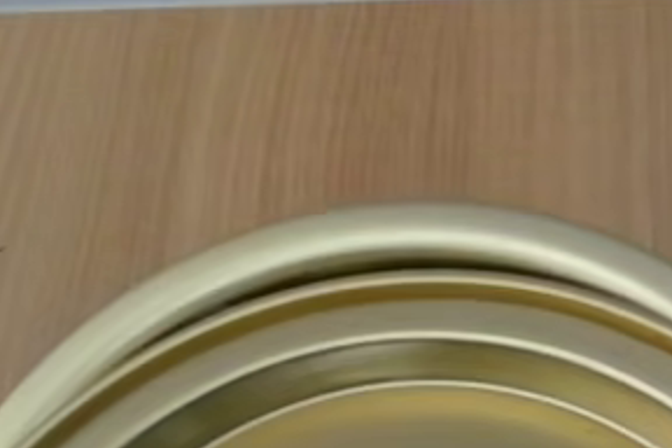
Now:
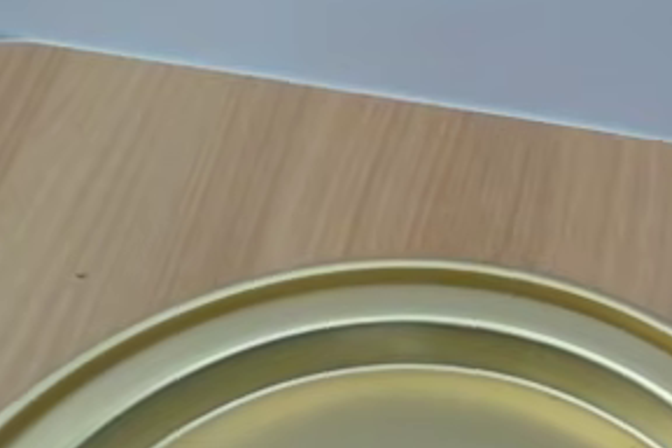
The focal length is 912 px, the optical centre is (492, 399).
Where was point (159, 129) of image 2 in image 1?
[54, 83]
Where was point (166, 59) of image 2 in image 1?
[48, 8]
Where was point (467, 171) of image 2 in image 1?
[379, 66]
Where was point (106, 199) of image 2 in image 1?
[11, 167]
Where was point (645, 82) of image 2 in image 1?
out of view
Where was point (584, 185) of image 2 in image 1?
[505, 57]
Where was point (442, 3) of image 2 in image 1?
out of view
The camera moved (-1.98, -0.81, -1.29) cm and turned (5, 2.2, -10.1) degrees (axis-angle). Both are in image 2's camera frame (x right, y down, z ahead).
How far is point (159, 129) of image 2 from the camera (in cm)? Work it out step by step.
In image 1: (54, 83)
Lens distortion: small
Without the rotation = (54, 83) rotated by (-5, -2.2, 10.1) degrees = (79, 91)
Disparity in x = 79 − 159 = -80 px
Pixels from centre = 79 − 492 = -413 px
Depth = (focal length × move right − pixels from centre × move ahead) ÷ disparity = (912 × (-1.98) − (-413) × (-1.29)) ÷ (-80) = (-1805.76 − 532.77) ÷ (-80) = -2338.53 ÷ (-80) = 29.2 cm
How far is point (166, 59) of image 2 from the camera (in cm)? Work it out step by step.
In image 1: (48, 8)
Lens distortion: too large to triangulate
Depth by eye ≈ 29.6 cm
